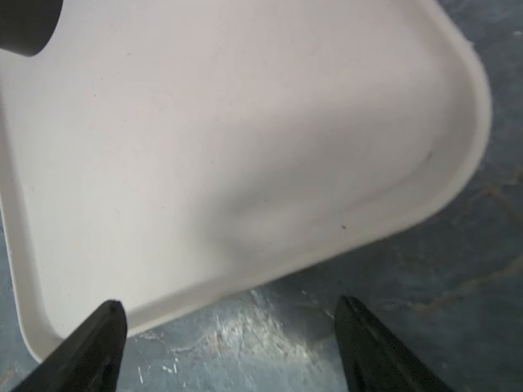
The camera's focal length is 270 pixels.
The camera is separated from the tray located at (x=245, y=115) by 0.119 m.
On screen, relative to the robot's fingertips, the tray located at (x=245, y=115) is higher.
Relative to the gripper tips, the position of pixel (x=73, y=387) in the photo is lower.
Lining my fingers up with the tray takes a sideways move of 0.008 m right.
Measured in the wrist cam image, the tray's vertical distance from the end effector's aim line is 0.049 m up.
